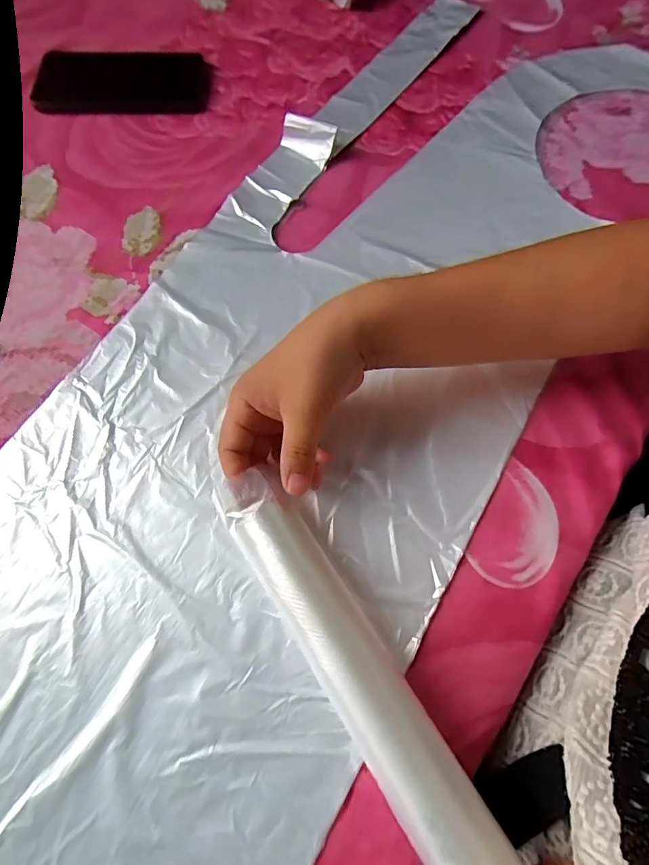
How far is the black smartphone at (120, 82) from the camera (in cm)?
45.9
